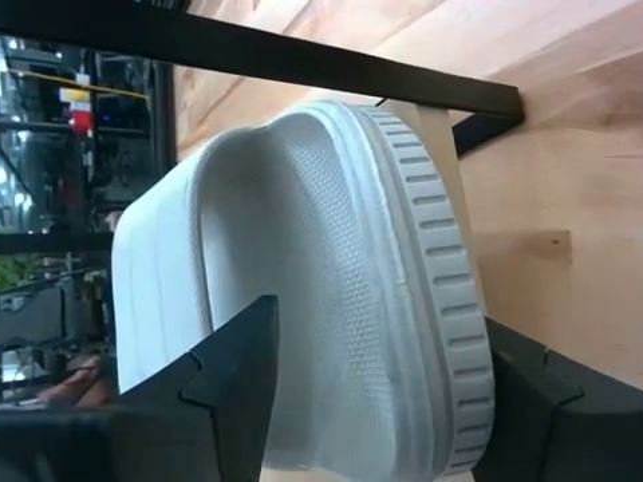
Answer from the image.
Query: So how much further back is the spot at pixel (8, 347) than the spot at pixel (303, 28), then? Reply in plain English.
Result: Looks like 229mm.
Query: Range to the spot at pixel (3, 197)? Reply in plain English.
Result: 3860mm, roughly.
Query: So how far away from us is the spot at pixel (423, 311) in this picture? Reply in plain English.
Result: 74mm.
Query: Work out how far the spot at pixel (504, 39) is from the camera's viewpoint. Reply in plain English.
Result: Estimated at 142mm.
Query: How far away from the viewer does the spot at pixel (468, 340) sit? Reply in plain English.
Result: The camera is 73mm from the spot at pixel (468, 340).
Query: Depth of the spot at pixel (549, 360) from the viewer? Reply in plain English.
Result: Roughly 70mm from the viewpoint.
